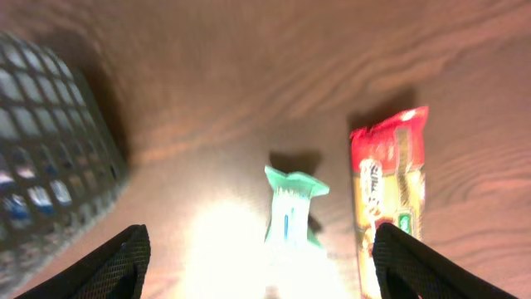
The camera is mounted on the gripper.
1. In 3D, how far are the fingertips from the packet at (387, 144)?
roughly 274 millimetres
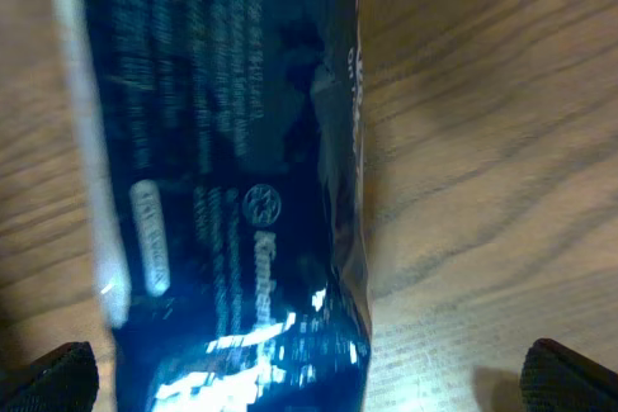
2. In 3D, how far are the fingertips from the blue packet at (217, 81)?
roughly 67 millimetres
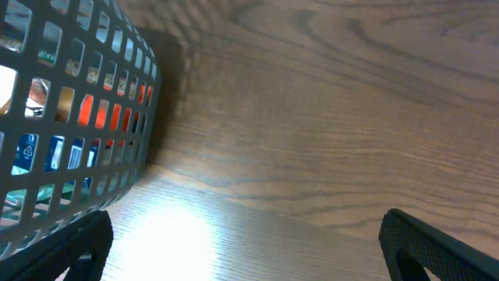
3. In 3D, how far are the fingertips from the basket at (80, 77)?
roughly 179 millimetres
